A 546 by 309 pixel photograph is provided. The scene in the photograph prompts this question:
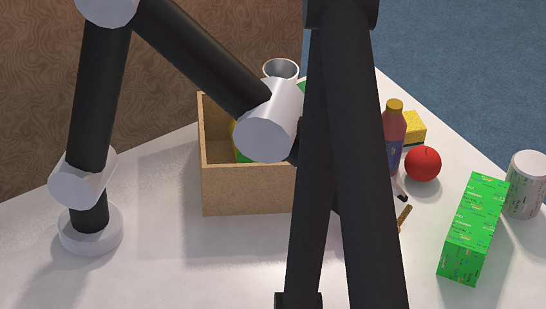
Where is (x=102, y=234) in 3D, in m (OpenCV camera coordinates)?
(-0.282, 0.133, 1.444)

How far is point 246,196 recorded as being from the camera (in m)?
1.505

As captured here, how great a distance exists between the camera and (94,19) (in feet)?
3.655

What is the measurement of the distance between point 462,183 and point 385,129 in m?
0.196

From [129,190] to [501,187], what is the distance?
65.4 cm

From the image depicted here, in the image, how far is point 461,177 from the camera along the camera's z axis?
1631mm

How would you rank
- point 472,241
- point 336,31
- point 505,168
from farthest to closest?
point 505,168, point 472,241, point 336,31

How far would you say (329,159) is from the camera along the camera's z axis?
3.116ft

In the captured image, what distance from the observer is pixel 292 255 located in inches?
43.16

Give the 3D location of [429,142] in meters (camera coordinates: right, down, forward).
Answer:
(0.304, -0.023, 1.698)

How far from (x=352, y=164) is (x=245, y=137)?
478 millimetres

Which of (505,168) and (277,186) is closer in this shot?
(277,186)

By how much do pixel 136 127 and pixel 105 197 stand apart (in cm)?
51.8

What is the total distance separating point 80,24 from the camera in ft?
5.477

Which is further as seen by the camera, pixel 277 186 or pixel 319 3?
pixel 277 186

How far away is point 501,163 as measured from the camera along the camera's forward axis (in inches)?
109.86

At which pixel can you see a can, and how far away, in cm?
(525, 185), 149.9 cm

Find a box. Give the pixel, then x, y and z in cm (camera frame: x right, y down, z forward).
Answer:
[472,229], at (32.6, 12.2, 142.3)

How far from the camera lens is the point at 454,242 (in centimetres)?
140.1
